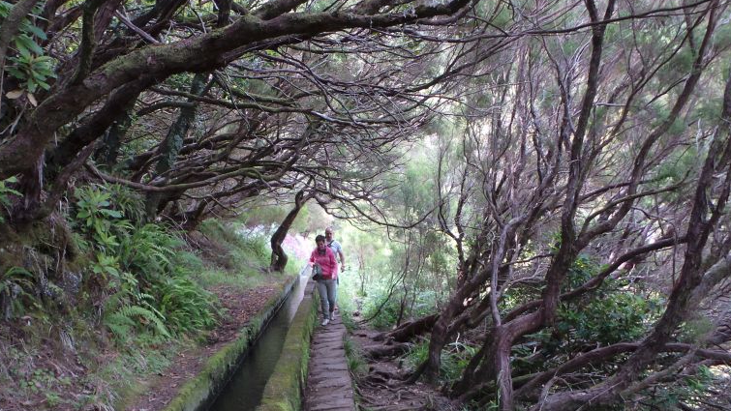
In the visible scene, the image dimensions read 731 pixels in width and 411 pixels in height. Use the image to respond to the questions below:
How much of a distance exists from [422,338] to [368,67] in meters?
4.97

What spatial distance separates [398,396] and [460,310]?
159cm

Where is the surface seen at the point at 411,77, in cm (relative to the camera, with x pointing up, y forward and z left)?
(189, 794, -67)

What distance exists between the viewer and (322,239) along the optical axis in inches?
372

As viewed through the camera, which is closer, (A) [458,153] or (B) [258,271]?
(A) [458,153]

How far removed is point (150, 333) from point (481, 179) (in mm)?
5414

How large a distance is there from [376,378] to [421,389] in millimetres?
805

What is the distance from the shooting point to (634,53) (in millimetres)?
6710

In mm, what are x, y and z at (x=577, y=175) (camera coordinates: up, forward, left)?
(288, 5304, -2045)

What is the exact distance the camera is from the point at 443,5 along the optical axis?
418 centimetres

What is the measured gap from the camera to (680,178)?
210 inches

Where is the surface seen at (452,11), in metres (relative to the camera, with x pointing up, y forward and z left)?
(1.48, 4.11, -0.65)

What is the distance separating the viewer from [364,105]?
8492 mm

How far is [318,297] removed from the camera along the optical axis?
40.5ft

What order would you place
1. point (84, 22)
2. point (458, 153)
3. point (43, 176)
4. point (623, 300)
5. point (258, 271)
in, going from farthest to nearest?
point (258, 271), point (458, 153), point (623, 300), point (43, 176), point (84, 22)

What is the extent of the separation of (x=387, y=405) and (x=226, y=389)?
2173 millimetres

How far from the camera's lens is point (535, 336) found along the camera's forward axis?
7.12 meters

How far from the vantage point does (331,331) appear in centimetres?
967

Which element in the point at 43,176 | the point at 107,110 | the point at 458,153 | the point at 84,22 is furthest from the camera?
the point at 458,153

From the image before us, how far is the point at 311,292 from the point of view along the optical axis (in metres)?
13.2

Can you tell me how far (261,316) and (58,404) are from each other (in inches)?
220

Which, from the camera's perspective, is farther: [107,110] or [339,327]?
[339,327]

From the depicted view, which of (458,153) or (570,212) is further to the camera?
(458,153)
